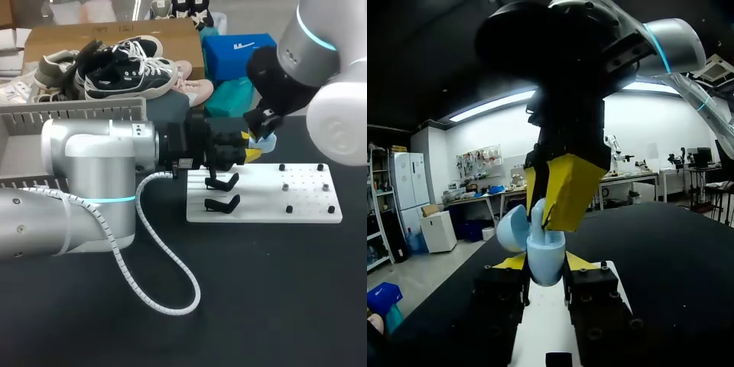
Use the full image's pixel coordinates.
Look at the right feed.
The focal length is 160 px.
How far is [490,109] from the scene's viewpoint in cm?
305.6

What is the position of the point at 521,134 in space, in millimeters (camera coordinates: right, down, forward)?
(-569, -991, 3097)

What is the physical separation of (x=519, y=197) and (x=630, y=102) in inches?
116.91

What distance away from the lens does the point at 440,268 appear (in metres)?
1.540

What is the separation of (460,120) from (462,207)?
2044 millimetres

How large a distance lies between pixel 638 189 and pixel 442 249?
12.098 ft

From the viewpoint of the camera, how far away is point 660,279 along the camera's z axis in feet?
0.567

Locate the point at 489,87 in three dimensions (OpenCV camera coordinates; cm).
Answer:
(-121.8, -196.2, 265.2)

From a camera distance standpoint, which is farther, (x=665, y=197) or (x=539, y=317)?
(x=665, y=197)

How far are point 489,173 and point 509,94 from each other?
165.1cm

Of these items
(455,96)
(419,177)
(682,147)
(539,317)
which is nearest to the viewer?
(539,317)

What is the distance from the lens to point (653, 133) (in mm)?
2742

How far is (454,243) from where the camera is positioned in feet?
7.241

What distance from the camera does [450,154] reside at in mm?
3288

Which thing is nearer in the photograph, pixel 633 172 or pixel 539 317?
pixel 539 317

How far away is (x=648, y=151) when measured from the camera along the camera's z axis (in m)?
2.650

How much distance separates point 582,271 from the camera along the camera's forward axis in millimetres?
76
